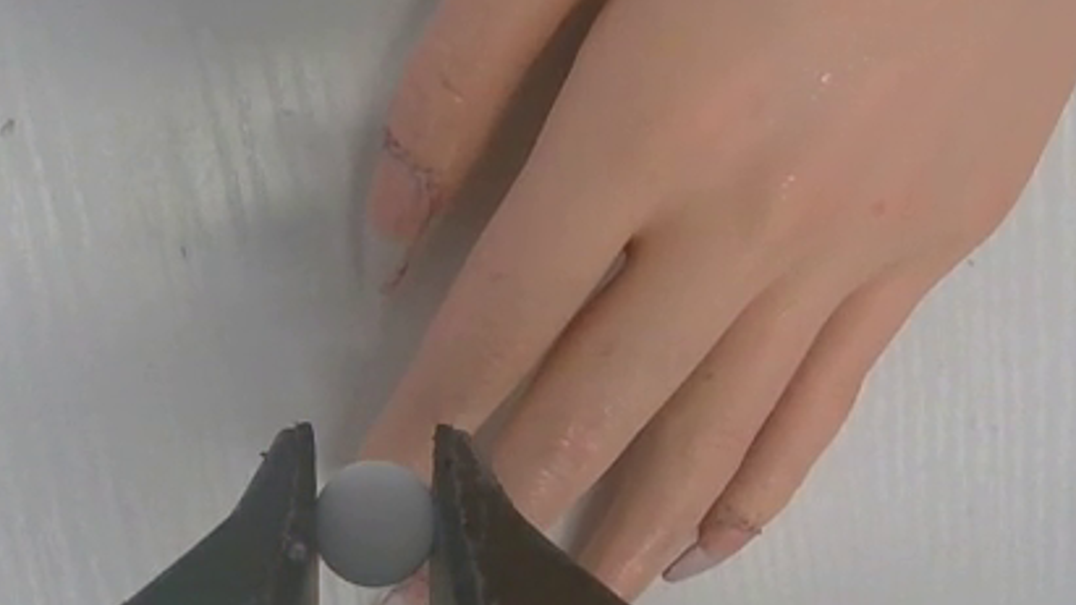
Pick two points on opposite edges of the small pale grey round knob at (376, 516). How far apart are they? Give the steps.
Actual span ≈ 1.5 cm
Opposite edges: (376, 462), (376, 585)
Span in pixels = 585 - 462 = 123 px
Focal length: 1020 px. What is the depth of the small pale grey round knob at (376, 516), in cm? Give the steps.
Distance = focal length · actual span / span in pixels = 1020 · 1.5 / 123 = 12.4 cm
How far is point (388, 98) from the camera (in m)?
0.170
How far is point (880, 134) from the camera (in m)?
0.136
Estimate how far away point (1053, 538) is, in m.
0.186
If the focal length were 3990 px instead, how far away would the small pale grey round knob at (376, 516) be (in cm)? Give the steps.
Distance = focal length · actual span / span in pixels = 3990 · 1.5 / 123 = 48.7 cm
